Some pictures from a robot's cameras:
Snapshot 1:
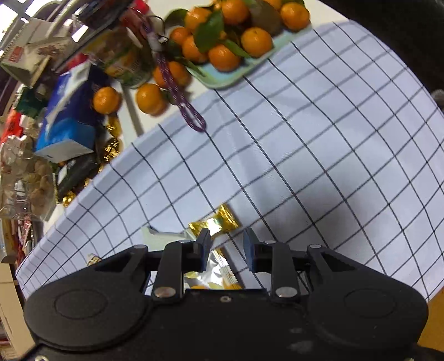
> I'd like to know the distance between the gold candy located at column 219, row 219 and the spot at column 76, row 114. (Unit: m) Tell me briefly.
Around 0.246 m, point to point.
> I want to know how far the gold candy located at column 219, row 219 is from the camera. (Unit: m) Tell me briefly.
Roughly 0.206 m.
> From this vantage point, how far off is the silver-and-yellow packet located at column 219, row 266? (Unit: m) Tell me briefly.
Its depth is about 0.198 m.
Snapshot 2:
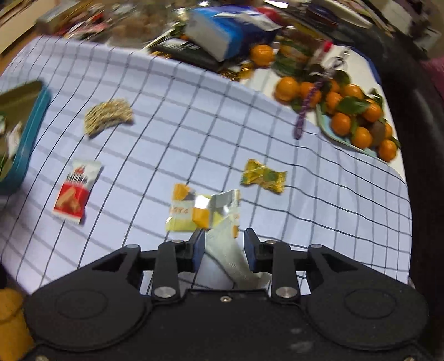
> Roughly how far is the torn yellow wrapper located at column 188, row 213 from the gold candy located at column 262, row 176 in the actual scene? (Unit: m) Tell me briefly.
Somewhere around 0.094 m.
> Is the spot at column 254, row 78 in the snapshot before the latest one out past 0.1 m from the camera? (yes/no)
Yes.
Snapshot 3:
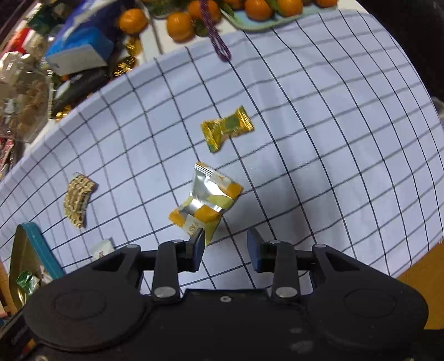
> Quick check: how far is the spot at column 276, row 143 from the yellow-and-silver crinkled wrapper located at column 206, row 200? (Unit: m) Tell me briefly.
Looks like 0.093 m.
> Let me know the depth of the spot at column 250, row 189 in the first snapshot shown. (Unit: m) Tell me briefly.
Roughly 0.211 m.
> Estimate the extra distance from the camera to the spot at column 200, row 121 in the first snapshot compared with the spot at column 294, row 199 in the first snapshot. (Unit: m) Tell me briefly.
That's about 0.039 m.
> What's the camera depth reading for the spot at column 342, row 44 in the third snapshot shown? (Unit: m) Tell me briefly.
0.211 m.
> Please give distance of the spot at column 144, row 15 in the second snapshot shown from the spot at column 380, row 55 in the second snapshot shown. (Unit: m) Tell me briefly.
That's roughly 0.913 m.
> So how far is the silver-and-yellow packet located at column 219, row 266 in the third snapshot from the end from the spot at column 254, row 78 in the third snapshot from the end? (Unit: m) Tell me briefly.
Looks like 0.222 m.
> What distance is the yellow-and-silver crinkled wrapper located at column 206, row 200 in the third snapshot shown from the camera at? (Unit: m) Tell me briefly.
Its depth is about 0.204 m.
